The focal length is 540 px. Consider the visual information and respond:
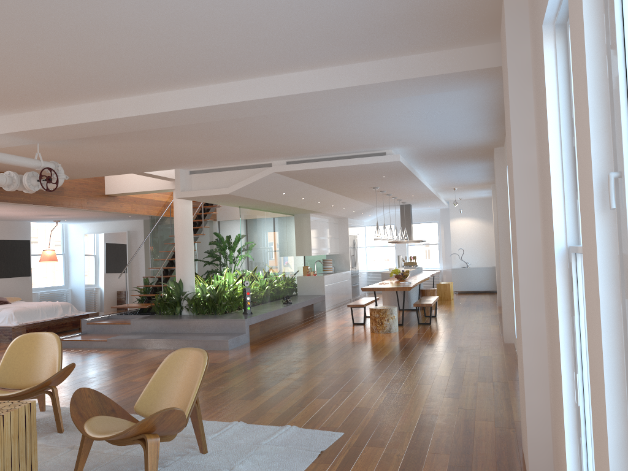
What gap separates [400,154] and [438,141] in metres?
0.56

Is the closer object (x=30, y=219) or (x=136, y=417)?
(x=136, y=417)

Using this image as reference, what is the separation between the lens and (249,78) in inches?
175

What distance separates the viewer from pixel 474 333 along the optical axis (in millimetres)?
8385

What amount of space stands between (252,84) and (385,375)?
11.0 feet

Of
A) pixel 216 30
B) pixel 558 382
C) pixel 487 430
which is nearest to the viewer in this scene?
pixel 558 382

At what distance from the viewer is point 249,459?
11.8ft

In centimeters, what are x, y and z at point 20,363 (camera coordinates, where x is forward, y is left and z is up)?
(479, 258, -113)

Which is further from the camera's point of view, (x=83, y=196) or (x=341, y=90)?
(x=83, y=196)

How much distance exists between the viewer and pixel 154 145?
646 centimetres

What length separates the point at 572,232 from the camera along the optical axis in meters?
2.37

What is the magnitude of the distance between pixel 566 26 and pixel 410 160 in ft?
19.6

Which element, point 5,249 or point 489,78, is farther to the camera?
point 5,249

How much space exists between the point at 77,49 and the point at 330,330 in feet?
22.0

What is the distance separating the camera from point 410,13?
3337 mm

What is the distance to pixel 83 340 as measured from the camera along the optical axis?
8.59 meters

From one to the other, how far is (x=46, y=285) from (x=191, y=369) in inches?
451

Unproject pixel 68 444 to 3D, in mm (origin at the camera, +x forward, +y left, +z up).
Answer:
(4051, 1830, -1560)

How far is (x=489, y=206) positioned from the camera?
51.8ft

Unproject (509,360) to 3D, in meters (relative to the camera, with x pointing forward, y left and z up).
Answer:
(6.34, -2.28, -1.46)

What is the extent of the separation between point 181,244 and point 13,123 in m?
4.51

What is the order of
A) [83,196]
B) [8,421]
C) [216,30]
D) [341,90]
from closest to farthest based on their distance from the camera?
[8,421] → [216,30] → [341,90] → [83,196]

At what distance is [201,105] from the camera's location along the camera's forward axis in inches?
181
